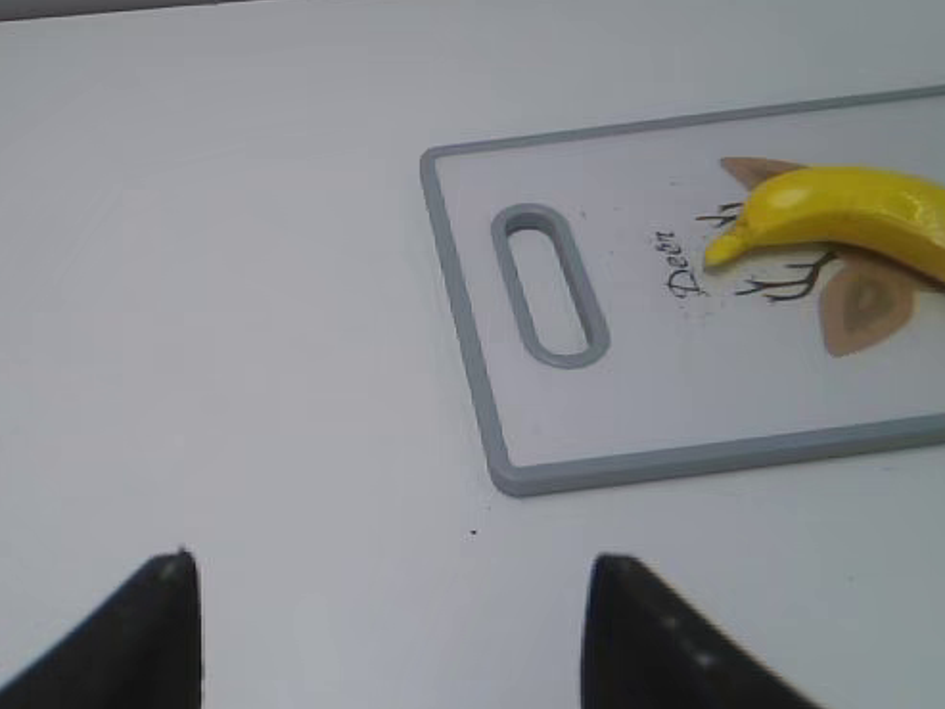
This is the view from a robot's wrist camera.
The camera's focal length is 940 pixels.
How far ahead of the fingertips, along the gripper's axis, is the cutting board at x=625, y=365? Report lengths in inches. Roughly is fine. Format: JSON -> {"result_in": 12}
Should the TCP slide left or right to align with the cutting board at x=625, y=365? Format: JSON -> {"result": "right"}
